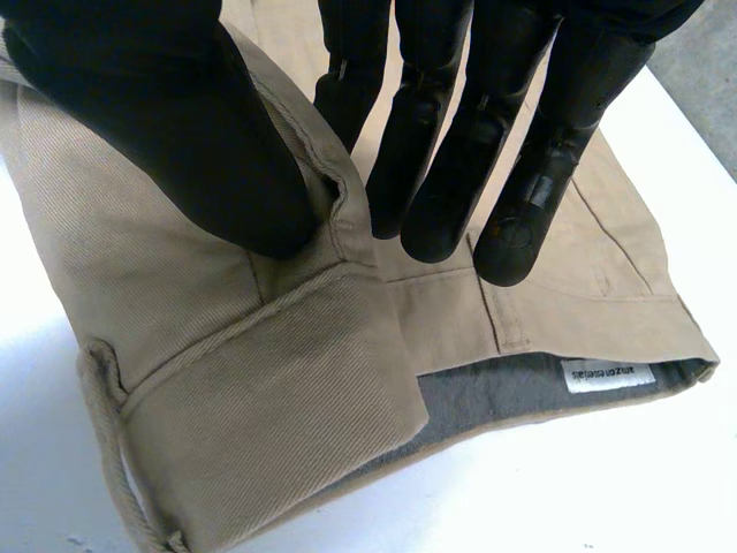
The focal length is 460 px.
From where this photo was taken, how far away is the surface at x=32, y=311? No need to be exact. -> Roughly 14 cm.
Which one is more in the foreground, the surface at x=587, y=429 or the surface at x=55, y=408? -> The surface at x=55, y=408.
camera to the surface at x=635, y=524 distance pls
No need to be exact. -> Roughly 21 cm.
Distance of the surface at x=27, y=512 from the lens? No need to be exact. -> Roughly 12 cm.
Between the surface at x=587, y=429 and the surface at x=32, y=311, how far is it? No need to be exact. -> Roughly 24 cm.
is the surface at x=636, y=142 nearer to camera compared to the surface at x=682, y=523
Return a boolean. -> False
Give the 3D distance separating the surface at x=636, y=142 and the surface at x=55, y=408. No need to be exact. -> Roughly 52 cm.
